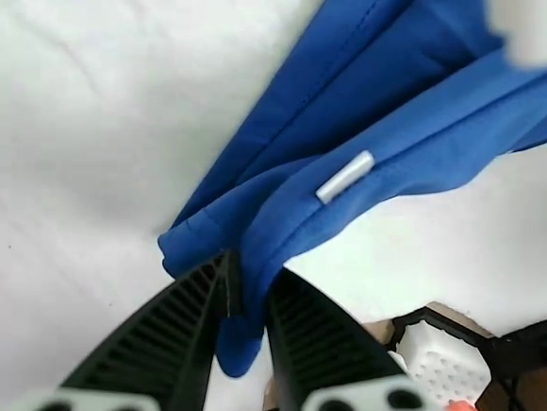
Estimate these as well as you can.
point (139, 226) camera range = 6.8 inches
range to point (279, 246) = 4.8 inches
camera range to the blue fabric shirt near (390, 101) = 5.6 inches
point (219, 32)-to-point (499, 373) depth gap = 4.9 inches
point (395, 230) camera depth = 7.4 inches
